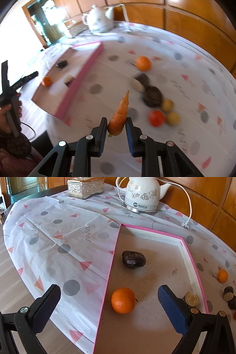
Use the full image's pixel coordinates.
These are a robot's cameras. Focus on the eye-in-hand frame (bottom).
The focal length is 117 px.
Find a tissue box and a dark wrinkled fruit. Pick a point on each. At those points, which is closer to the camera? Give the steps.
Tissue box: pixel (85, 187), depth ≈ 48.1 cm
Dark wrinkled fruit: pixel (133, 259), depth ≈ 20.7 cm
Depths: 20.7 < 48.1
Closer: dark wrinkled fruit
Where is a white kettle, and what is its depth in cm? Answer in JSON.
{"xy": [143, 193], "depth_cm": 38.9}
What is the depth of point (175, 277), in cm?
22.0
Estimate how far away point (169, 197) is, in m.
0.468
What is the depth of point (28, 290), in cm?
19.7
